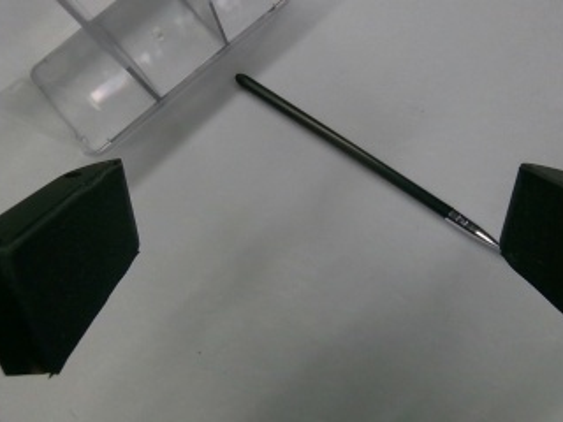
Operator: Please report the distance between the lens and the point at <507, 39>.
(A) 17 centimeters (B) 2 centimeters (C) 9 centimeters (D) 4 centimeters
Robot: A
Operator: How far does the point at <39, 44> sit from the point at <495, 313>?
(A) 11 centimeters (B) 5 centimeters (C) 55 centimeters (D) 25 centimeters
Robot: D
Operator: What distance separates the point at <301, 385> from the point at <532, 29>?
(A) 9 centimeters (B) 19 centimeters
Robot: B
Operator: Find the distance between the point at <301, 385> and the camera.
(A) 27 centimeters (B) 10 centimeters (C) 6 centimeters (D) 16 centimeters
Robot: D
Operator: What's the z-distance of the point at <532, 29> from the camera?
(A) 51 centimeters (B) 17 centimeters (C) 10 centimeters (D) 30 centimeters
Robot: B
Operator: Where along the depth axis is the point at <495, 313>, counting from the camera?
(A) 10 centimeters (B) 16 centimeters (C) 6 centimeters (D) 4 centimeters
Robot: B
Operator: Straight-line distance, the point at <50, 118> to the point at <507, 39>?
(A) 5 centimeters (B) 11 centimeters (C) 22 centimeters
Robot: C
